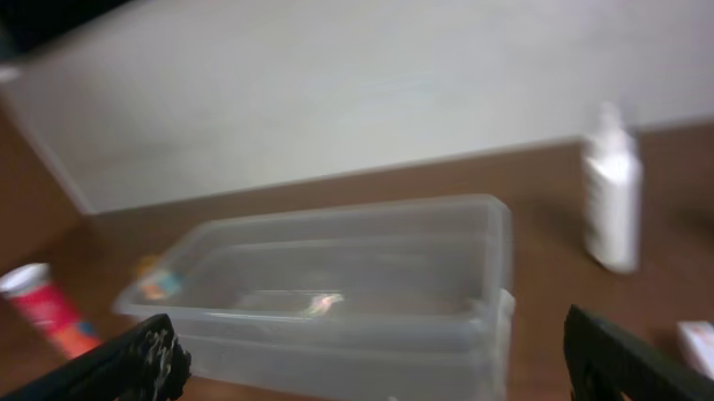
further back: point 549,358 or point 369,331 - point 549,358
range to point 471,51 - 544 millimetres
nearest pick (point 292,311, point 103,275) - point 292,311
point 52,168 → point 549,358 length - 1083 millimetres
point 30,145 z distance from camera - 840 millimetres
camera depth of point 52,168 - 886 millimetres
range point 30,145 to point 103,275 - 455 millimetres
